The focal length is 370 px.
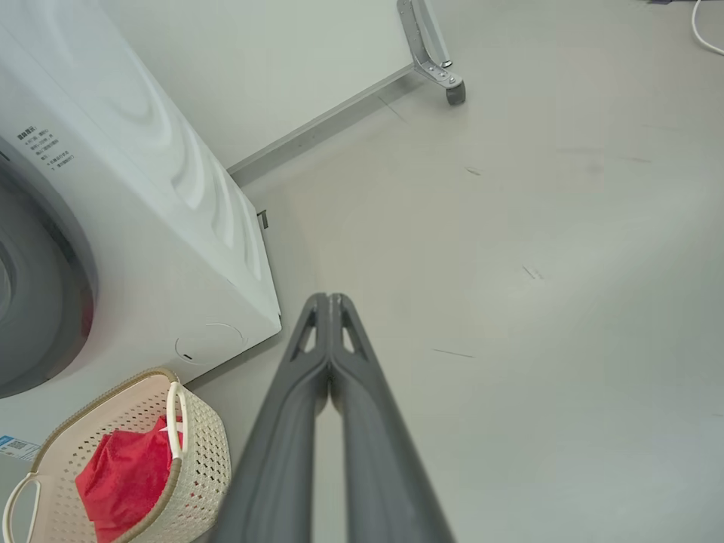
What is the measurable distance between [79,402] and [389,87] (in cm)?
107.9

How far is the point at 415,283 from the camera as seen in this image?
620 millimetres

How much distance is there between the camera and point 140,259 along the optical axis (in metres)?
0.44

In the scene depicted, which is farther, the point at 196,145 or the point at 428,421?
the point at 196,145

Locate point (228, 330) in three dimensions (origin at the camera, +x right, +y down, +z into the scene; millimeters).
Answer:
(-213, 93, 565)

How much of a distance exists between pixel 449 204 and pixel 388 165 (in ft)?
0.71

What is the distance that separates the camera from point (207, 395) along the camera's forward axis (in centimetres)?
60.8

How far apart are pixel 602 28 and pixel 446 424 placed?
95.9 cm

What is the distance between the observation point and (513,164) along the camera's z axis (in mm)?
723

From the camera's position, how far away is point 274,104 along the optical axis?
0.93 m

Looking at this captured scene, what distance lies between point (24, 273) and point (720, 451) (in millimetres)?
733

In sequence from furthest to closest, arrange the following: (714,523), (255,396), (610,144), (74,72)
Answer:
(610,144), (255,396), (74,72), (714,523)

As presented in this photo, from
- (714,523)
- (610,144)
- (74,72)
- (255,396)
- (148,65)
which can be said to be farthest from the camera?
(148,65)

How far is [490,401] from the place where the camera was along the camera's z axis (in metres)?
0.46

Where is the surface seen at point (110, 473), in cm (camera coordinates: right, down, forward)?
(-30.7, 24.7, 39.7)

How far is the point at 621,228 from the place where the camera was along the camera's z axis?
1.827 ft

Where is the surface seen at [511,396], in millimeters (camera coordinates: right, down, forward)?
(176, 148, 455)

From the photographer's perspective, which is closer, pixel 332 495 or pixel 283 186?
pixel 332 495

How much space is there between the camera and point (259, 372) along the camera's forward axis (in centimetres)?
60.7

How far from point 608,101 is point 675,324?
1.567 ft

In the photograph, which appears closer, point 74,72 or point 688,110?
point 74,72

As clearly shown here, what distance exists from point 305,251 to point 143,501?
1.704 feet

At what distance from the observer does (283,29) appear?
83.4 cm
